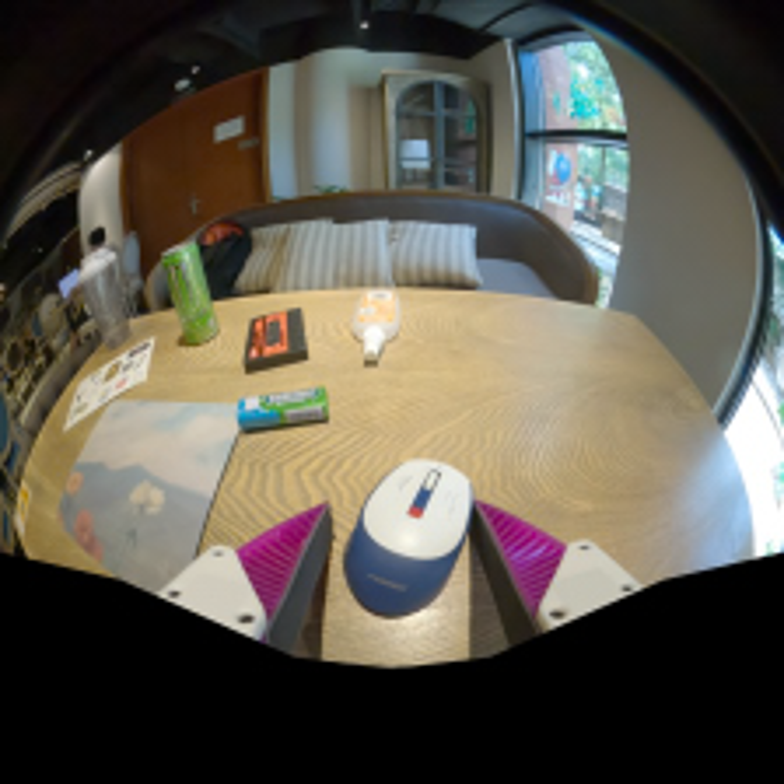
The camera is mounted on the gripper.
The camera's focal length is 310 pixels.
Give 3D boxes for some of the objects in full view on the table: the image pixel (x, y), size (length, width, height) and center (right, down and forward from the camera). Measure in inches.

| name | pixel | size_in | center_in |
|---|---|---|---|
| blue and green package | [313, 404] | [3.3, 1.0, 0.9] | [-3.9, 0.8, 10.5] |

